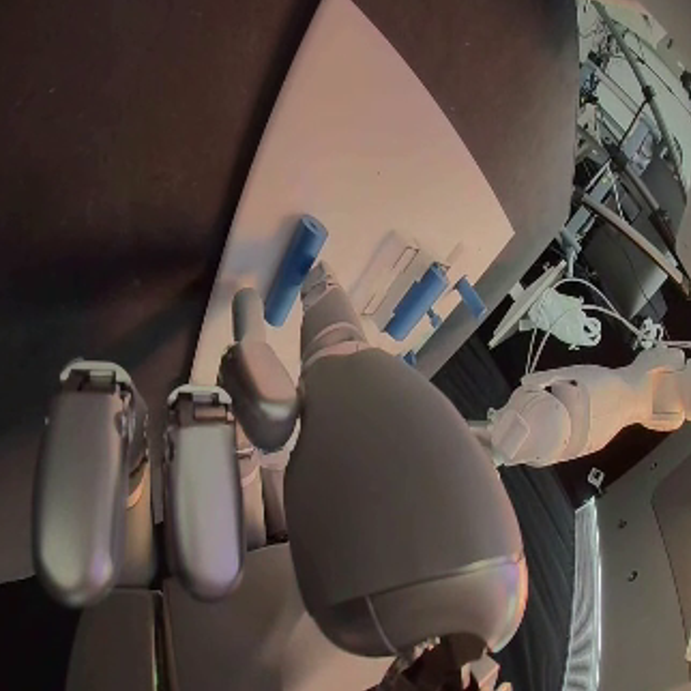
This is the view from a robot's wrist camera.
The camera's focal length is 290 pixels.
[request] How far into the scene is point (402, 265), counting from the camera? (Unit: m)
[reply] Approx. 0.195 m.
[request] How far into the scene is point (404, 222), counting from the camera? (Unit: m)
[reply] Approx. 0.185 m.
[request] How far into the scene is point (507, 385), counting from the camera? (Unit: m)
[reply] Approx. 2.215 m.
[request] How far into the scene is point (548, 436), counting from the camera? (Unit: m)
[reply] Approx. 0.344 m.
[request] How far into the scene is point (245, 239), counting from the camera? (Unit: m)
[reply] Approx. 0.117 m.
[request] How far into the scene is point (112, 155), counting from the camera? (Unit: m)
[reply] Approx. 0.064 m.
